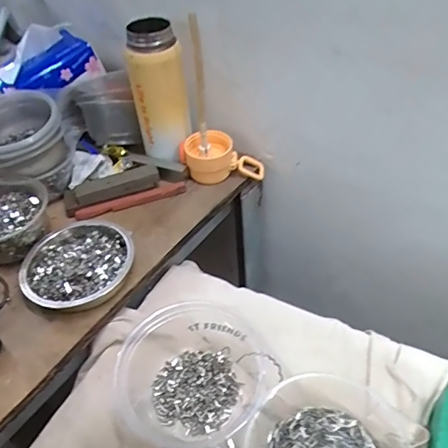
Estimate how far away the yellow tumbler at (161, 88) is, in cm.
55.8
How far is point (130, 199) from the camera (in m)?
0.568
